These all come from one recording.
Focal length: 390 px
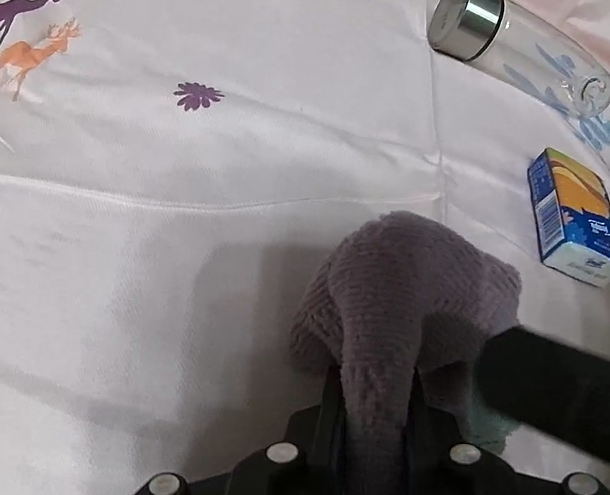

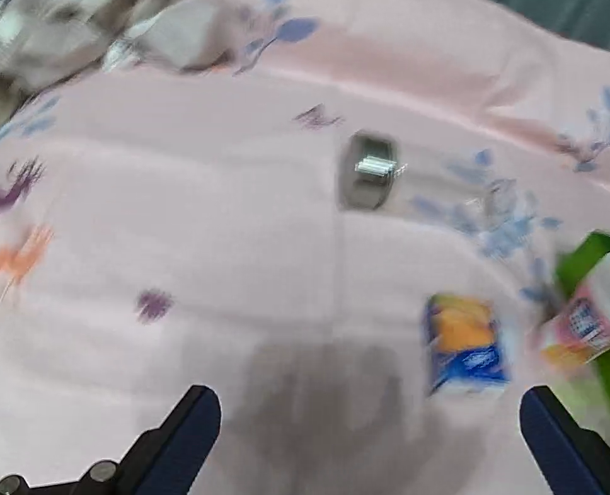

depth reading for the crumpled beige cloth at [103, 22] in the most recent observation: 388 mm
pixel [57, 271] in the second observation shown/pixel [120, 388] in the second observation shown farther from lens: pixel [57, 271] in the second observation shown
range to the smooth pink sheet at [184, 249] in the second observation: 273 mm
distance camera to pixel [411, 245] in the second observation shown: 326 mm
